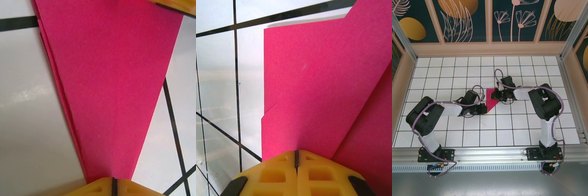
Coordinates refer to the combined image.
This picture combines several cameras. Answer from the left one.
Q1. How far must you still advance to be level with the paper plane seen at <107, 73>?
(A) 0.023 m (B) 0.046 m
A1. (A)

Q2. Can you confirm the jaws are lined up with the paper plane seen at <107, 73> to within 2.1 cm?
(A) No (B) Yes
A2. (A)

